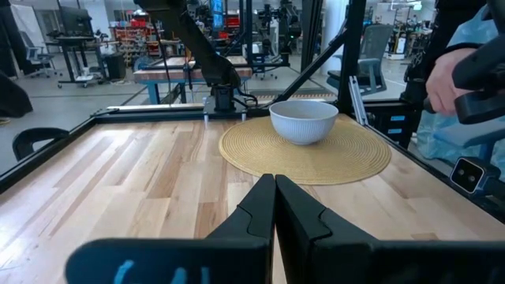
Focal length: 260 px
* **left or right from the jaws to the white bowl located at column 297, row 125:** right
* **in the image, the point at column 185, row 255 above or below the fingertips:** below
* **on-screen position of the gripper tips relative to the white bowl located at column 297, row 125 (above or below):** below
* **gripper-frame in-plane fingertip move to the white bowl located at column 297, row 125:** right 0.08 m, then down 0.09 m
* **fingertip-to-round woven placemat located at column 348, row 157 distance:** 0.45 m
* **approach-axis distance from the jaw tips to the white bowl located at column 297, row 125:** 0.41 m
